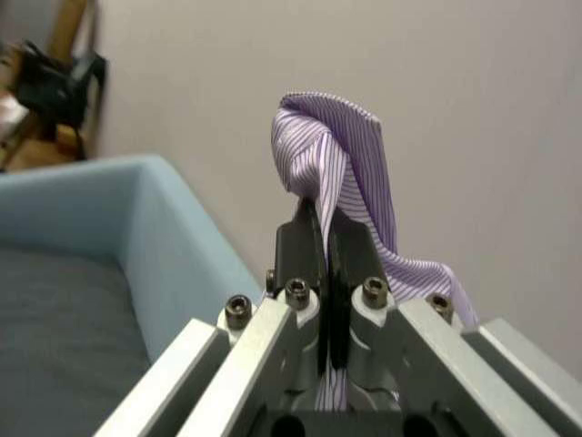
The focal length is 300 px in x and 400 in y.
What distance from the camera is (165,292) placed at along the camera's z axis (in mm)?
1001

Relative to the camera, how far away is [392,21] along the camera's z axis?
2.097 ft

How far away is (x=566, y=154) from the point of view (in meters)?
0.416

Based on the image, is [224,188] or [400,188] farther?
[224,188]

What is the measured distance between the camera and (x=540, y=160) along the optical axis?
0.436m

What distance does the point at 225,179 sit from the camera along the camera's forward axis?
3.508 ft

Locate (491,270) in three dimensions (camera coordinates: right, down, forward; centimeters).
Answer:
(32.4, 6.0, 46.7)

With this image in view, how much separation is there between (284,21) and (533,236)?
77.7 centimetres

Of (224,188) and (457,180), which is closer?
(457,180)

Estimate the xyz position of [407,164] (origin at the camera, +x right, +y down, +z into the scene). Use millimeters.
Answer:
(237, -83, 585)

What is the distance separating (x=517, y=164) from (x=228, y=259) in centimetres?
71.4

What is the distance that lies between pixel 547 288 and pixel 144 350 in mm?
1051

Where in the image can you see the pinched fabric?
[338,173]

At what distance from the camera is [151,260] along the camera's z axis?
1117 millimetres

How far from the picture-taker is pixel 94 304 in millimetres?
1008

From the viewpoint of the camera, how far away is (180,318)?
0.896 m

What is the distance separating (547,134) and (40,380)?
1111mm
